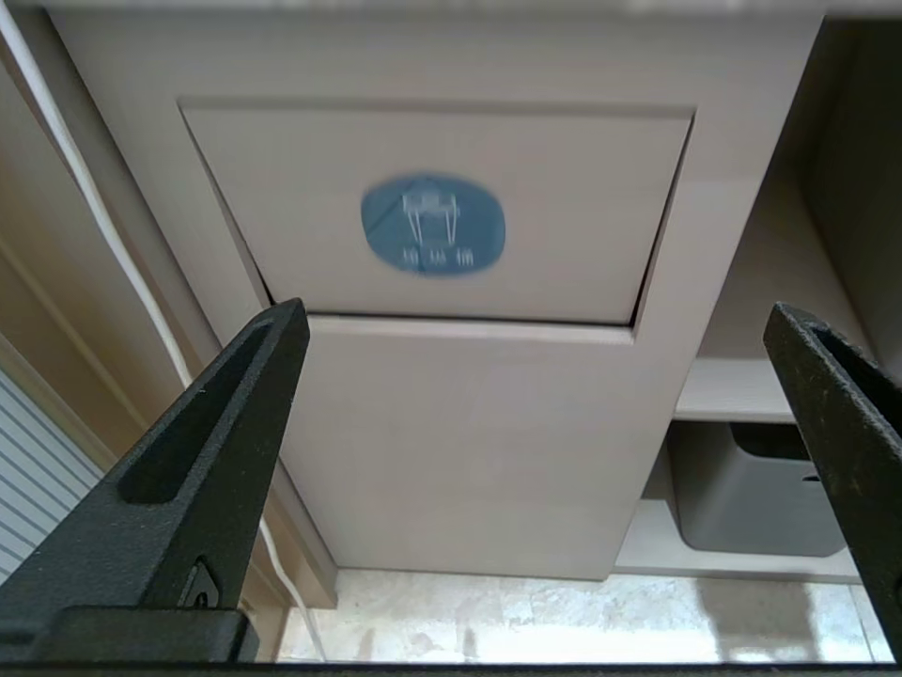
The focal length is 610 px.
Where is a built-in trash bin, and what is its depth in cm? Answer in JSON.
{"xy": [752, 501], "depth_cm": 74.0}
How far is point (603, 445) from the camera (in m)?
0.610
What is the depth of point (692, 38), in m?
0.307
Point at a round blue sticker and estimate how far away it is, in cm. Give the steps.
Pixel: (430, 212)
Edge pixels: (363, 225), (504, 225)
Size in pixels = 504 - 363 = 141 px
True size ≈ 9.8 cm
Distance = focal length · true size / size in pixels = 610 · 9.8 / 141 = 42.4 cm
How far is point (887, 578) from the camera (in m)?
0.085
